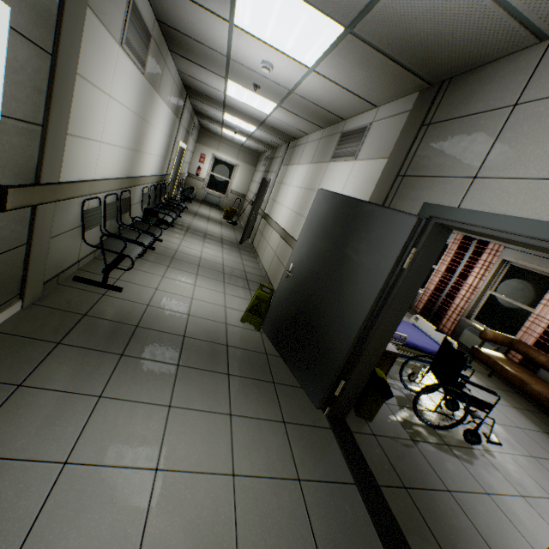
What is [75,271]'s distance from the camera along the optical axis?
3.49m

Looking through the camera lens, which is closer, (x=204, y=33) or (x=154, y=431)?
(x=154, y=431)

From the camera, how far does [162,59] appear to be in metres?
4.41

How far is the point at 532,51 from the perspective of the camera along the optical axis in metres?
1.82

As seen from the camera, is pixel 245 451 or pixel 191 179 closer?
pixel 245 451

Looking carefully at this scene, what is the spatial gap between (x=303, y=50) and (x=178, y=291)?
3.35m

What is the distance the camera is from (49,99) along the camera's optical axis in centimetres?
206

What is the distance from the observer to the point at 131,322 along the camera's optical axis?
9.75 ft

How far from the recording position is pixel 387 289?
239 cm

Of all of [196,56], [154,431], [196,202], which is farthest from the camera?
[196,202]

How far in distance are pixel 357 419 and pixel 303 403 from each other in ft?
2.04

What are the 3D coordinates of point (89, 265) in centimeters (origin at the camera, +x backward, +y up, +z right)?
(-377, 12, -254)

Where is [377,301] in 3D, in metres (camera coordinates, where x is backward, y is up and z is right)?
(-2.43, -0.24, 0.91)

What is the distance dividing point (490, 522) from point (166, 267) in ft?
16.1

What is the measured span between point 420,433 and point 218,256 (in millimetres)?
5032

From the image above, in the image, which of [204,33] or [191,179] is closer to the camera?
[204,33]

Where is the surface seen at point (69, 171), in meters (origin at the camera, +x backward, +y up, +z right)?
(-2.69, 1.01, -2.00)

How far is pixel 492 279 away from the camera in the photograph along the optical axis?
6.59m

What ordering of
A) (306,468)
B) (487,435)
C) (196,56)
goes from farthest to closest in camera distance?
(196,56) → (487,435) → (306,468)

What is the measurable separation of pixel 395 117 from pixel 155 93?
387 cm

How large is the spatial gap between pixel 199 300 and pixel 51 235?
1896mm

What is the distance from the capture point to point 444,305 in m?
7.27

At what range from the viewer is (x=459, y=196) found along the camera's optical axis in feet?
6.65
